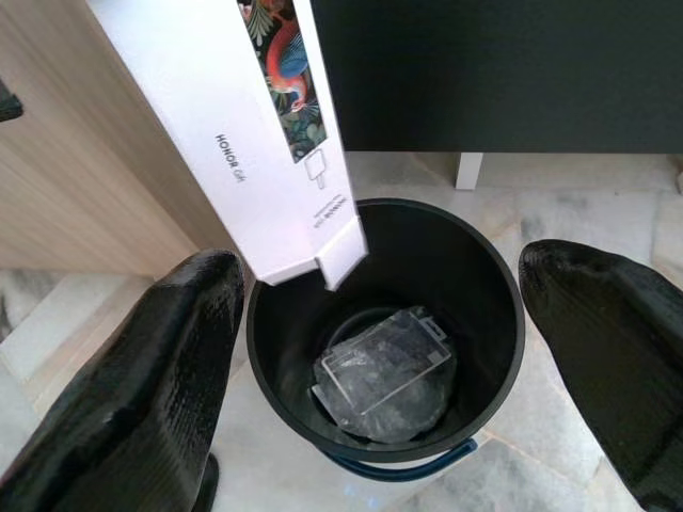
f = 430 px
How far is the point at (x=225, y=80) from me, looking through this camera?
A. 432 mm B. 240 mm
B
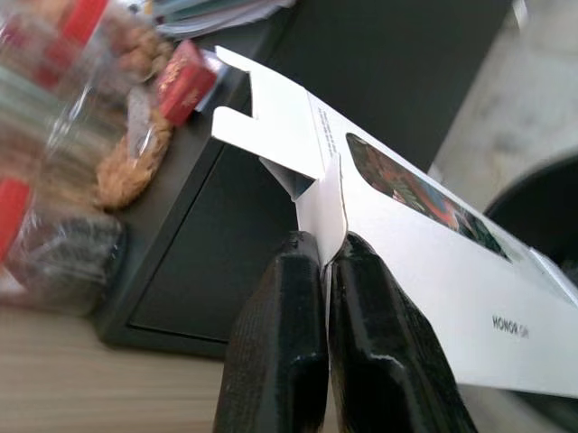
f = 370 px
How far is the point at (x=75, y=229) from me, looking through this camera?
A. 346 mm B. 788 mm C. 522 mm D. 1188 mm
A
